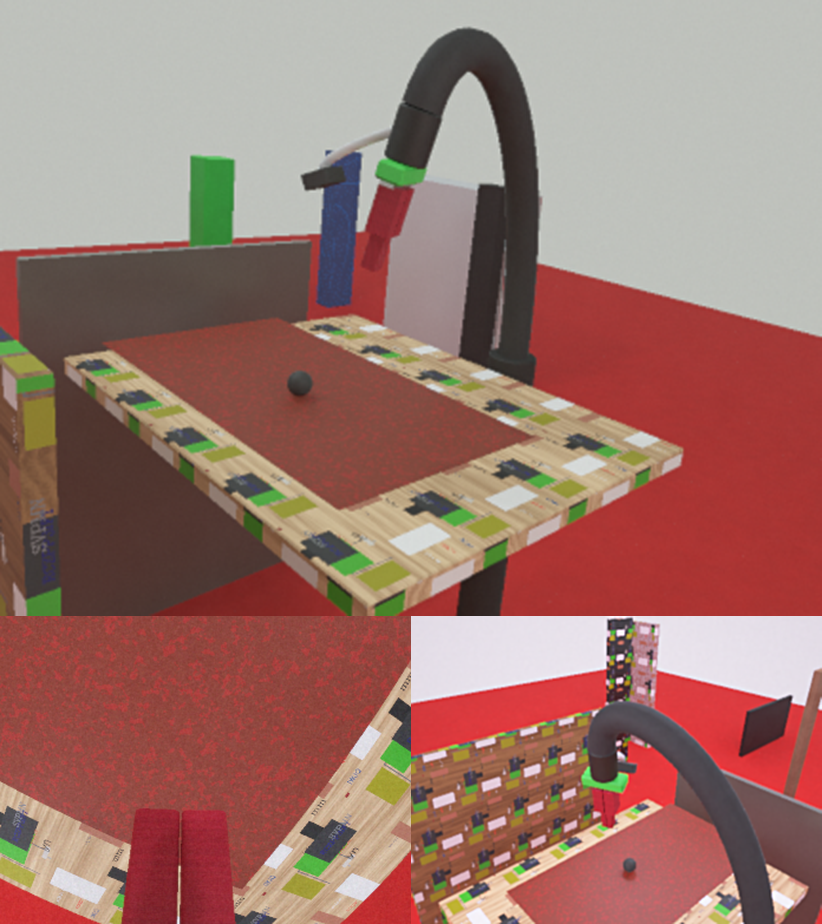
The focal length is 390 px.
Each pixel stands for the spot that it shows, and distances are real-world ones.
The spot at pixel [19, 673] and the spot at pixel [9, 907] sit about 1.501 meters from each other.
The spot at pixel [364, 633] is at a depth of 0.313 meters.
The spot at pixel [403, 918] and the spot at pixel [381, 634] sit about 1.692 meters from each other.
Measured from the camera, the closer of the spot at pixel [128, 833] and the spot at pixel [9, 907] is the spot at pixel [128, 833].
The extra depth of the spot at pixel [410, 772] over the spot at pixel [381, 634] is 0.068 meters.
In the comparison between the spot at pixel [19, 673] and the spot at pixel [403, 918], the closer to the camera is the spot at pixel [19, 673].
